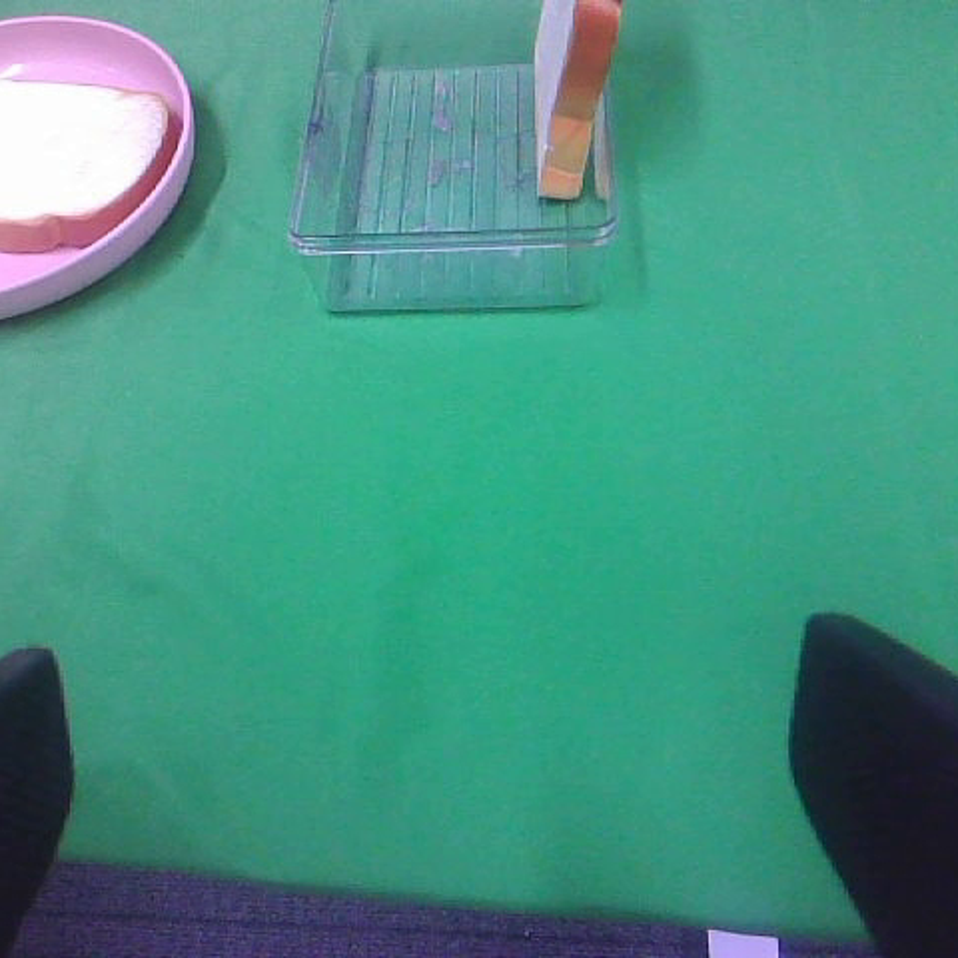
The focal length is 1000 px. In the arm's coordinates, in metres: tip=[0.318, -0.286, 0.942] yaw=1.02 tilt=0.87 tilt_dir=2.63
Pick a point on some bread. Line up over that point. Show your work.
Bread: at (14, 168)
Where the gripper would land: (427, 878)
Gap right in the picture ≈ -0.183 m
Gap up in the picture ≈ 0.304 m
Picture right, in the arm's axes = (cos(yaw), sin(yaw)) = (cos(1.02), sin(1.02)) = (0.523, 0.852)
Picture up, in the arm's axes = (-sin(yaw), cos(yaw)) = (-0.852, 0.523)
Move = gap right × picture right + gap up × picture up = -0.183 × (0.523, 0.852) + 0.304 × (-0.852, 0.523) = (-0.355, 0.003) m
Target = tip + move = (0.318, -0.286) + (-0.355, 0.003) = (-0.037, -0.283) m
Length of the move = √((-0.355)² + 0.003²) = 0.355 m
Lined up before the move (within 0.02 m)? 0.355 ≥ 0.02, so no
